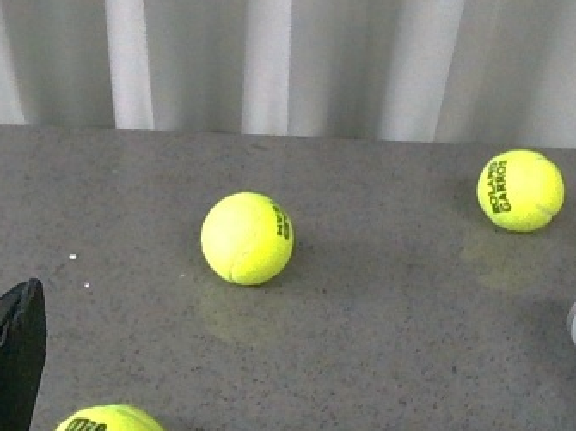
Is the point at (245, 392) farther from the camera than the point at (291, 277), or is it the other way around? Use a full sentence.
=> Of the point at (245, 392) and the point at (291, 277), the more distant from the viewpoint is the point at (291, 277).
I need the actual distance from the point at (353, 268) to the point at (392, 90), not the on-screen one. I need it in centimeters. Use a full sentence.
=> The segment joining the point at (353, 268) and the point at (392, 90) has a length of 23.2 centimetres.
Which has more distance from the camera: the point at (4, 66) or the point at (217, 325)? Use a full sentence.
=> Between the point at (217, 325) and the point at (4, 66), the more distant from the lens is the point at (4, 66).
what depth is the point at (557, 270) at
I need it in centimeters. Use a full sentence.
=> The camera's distance to the point at (557, 270) comes out to 56.8 centimetres.
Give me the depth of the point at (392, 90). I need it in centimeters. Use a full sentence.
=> The depth at the point at (392, 90) is 69.5 centimetres.
